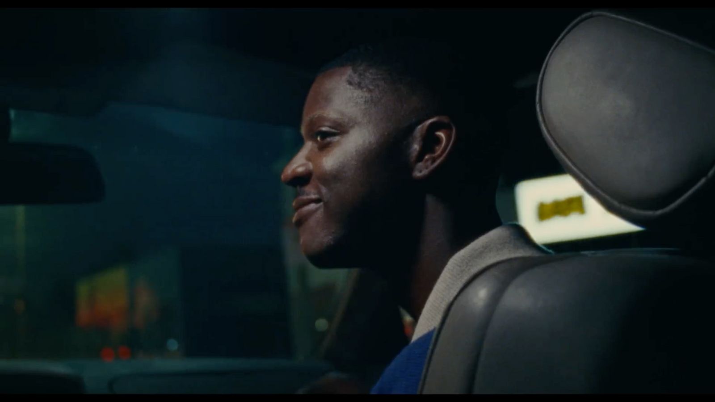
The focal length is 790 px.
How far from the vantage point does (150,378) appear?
2949mm

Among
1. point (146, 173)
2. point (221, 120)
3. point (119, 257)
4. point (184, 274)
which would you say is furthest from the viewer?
point (119, 257)

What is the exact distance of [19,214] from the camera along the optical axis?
104 inches

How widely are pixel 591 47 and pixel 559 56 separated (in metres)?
0.07

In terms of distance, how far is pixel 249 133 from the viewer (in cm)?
325

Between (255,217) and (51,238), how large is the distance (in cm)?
577

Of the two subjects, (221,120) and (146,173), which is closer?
(221,120)

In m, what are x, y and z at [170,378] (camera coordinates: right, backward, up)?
(-0.72, -3.03, -0.68)

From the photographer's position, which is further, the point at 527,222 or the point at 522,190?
the point at 527,222

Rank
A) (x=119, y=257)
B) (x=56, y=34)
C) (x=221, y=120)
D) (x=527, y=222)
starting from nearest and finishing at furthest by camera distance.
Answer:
(x=56, y=34)
(x=221, y=120)
(x=527, y=222)
(x=119, y=257)

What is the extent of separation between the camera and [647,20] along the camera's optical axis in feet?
4.66

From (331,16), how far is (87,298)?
3484mm

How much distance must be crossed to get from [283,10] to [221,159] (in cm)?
204

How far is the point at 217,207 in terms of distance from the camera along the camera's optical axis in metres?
5.26

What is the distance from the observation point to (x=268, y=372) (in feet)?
10.6

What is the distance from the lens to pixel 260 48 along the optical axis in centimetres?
255

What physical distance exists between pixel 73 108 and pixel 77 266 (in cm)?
517

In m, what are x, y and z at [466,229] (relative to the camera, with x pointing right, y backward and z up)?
(0.26, -1.90, -0.07)

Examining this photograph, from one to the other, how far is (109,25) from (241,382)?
152 cm

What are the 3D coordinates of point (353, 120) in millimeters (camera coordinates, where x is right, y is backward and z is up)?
(-9, -1945, 198)

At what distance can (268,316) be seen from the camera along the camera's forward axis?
395cm

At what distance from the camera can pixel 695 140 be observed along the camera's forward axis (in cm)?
131
